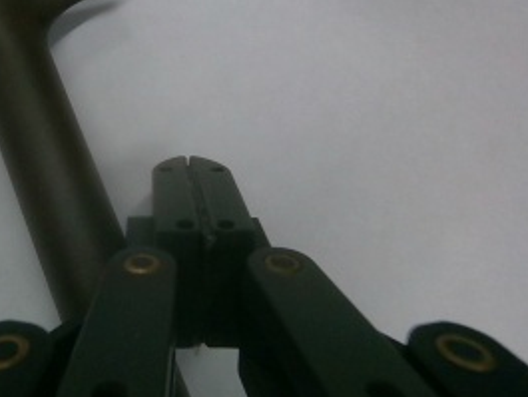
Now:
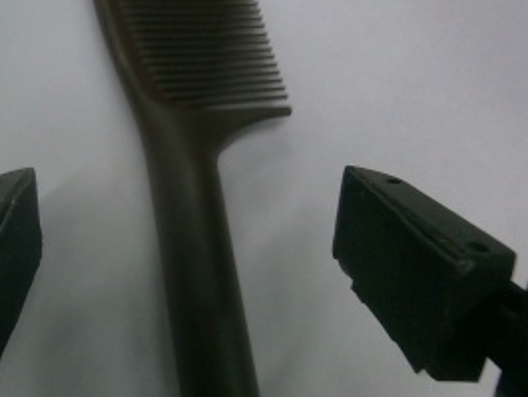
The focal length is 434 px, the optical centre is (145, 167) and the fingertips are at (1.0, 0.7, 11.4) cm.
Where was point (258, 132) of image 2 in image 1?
[95, 17]
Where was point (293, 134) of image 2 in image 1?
[135, 19]
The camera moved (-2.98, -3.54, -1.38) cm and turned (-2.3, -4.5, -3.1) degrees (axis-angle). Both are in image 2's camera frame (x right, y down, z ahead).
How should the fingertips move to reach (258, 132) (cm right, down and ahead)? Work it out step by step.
Match in image 1: (95, 17)
Lens distortion: small
Corrected for the turn = (95, 17) rotated by (2.3, 4.5, 3.1) degrees = (138, -4)
Shift in y = -4 - 132 = -136 px
Pixels from centre = -4 - 167 = -171 px
Depth = (focal length * move down - pixels from centre * move ahead) / shift = (434 * (-3.54) - (-171) * (-1.38)) / (-136) = (-1536.36 - 235.98) / (-136) = -1772.34 / (-136) = 13.0 cm
Right of the camera = (x - centre x) * depth / focal length = (258 - 145) * 13.0 / 434 = 3.4 cm
Down from the camera = (y - centre y) * depth / focal length = (132 - 167) * 13.0 / 434 = -1.0 cm
From the fingertips = (right, down, depth) - fingertips = (3.4, -1.0, 13.0) - (1.0, 0.7, 11.4) = (2.4, -1.7, 1.6) cm
Between the fingers? no
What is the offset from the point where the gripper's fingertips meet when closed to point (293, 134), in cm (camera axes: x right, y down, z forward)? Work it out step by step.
Match in image 1: (135, 19)
Lens distortion: small
Corrected for the turn = (135, 19) rotated by (2.3, 4.5, 3.1) degrees = (178, 0)
Shift in y = 0 - 134 = -134 px
Pixels from centre = 0 - 167 = -167 px
Depth = (focal length * move down - pixels from centre * move ahead) / shift = (434 * (-3.54) - (-167) * (-1.38)) / (-134) = (-1536.36 - 230.46) / (-134) = -1766.82 / (-134) = 13.2 cm
Right of the camera = (x - centre x) * depth / focal length = (293 - 145) * 13.2 / 434 = 4.5 cm
Down from the camera = (y - centre y) * depth / focal length = (134 - 167) * 13.2 / 434 = -1.0 cm
From the fingertips = (right, down, depth) - fingertips = (4.5, -1.0, 13.2) - (1.0, 0.7, 11.4) = (3.5, -1.7, 1.8) cm
Between the fingers? no
